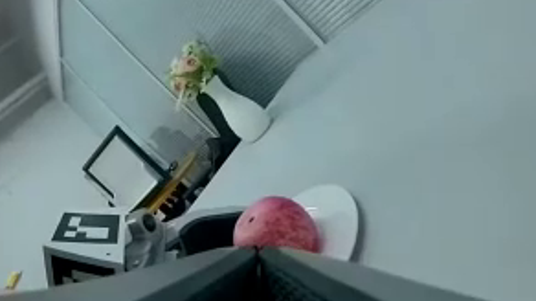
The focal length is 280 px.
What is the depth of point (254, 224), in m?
0.221
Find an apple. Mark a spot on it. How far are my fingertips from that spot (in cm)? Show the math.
Where the fingertips would meet: pixel (250, 243), depth: about 10.7 cm
Apple: pixel (274, 221), depth: about 21.7 cm
Forward = object depth - fingertip depth = 21.7 - 10.7 = 11.0 cm
Right of the fingertips: about 1.3 cm
Down from the fingertips: about 3.5 cm
Distance = sqrt(forward^2 + right^2 + down^2) = sqrt(11.0^2 + 1.3^2 + 3.5^2) = 11.6 cm
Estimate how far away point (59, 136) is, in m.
3.369
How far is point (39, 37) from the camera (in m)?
2.592
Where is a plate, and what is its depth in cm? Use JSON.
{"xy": [331, 204], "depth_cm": 26.9}
